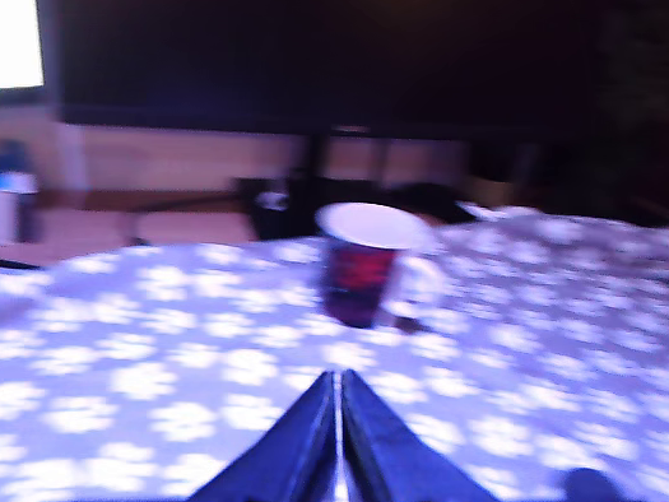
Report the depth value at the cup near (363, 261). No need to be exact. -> The cup near (363, 261) lies at roughly 0.43 metres from the camera.
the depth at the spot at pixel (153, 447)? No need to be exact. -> The range from the camera to the spot at pixel (153, 447) is 0.32 metres.
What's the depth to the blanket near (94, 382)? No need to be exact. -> Measured from the camera, the blanket near (94, 382) is 0.36 metres away.
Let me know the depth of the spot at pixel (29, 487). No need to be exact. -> In this image, the depth of the spot at pixel (29, 487) is roughly 0.29 metres.
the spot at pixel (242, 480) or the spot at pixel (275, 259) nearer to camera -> The nearer to the camera, of the spot at pixel (242, 480) and the spot at pixel (275, 259), is the spot at pixel (242, 480).
